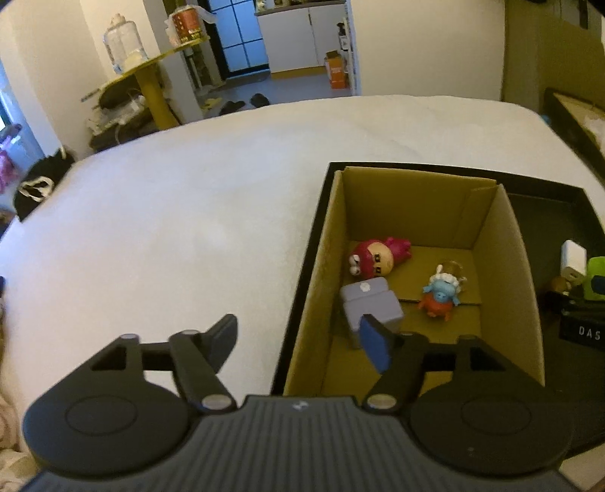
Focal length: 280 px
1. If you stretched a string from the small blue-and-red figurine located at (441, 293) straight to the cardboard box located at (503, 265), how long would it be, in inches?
About 2.4 in.
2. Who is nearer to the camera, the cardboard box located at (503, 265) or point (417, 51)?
The cardboard box located at (503, 265).
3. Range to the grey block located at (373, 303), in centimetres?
About 20.8 cm.
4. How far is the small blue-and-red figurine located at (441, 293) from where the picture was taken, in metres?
About 0.217 m.
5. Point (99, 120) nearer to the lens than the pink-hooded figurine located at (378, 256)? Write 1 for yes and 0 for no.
0
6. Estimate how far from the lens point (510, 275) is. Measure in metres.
About 0.168 m.
